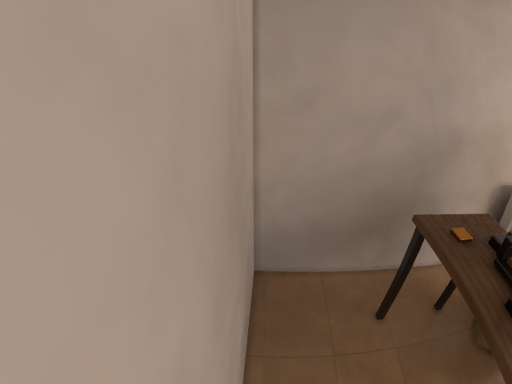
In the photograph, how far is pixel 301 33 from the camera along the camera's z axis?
41.61 inches

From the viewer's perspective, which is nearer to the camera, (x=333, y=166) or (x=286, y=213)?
(x=333, y=166)

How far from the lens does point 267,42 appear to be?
3.582 feet

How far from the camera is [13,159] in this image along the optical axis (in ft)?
0.208

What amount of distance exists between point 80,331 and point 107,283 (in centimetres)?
3.8

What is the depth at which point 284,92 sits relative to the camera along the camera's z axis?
47.61 inches

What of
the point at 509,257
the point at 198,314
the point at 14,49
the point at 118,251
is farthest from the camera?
the point at 509,257

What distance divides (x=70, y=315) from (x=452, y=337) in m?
1.933

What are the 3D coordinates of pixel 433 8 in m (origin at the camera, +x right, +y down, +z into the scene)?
(0.997, -1.031, 0.876)

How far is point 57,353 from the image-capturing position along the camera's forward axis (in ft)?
0.246

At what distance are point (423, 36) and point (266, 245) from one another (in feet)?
5.419

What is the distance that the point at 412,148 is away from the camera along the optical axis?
4.217ft

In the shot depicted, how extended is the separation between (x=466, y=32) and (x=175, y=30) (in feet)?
5.608

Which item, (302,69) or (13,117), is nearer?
(13,117)

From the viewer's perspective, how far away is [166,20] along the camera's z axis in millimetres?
183

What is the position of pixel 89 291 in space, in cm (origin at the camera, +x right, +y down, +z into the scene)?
(-9.3, 5.6, 11.0)

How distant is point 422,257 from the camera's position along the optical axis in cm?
167.7

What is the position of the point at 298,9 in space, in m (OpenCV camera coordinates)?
(0.211, -0.905, 0.997)

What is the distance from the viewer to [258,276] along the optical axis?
174.5cm

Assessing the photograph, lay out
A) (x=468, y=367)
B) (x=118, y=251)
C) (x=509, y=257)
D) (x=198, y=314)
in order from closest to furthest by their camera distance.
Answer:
(x=118, y=251) < (x=198, y=314) < (x=509, y=257) < (x=468, y=367)

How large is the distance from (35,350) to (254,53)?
4.300ft

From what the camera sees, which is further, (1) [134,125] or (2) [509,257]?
(2) [509,257]

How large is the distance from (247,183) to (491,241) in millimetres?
1187
